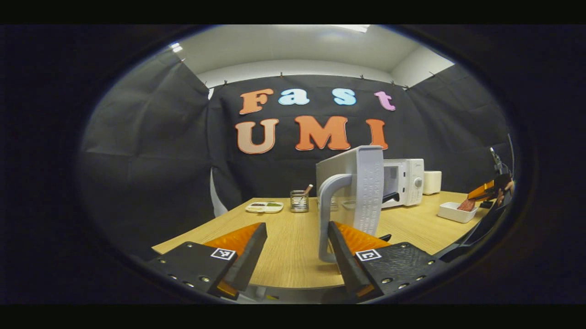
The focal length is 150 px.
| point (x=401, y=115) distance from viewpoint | 90.6 cm. |
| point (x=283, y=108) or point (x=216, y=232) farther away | Point (x=283, y=108). |
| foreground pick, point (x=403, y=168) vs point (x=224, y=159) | Point (x=403, y=168). |
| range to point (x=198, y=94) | 92.6 cm. |
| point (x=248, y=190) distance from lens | 107.7 cm. |
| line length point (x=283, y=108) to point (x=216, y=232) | 98.9 cm. |
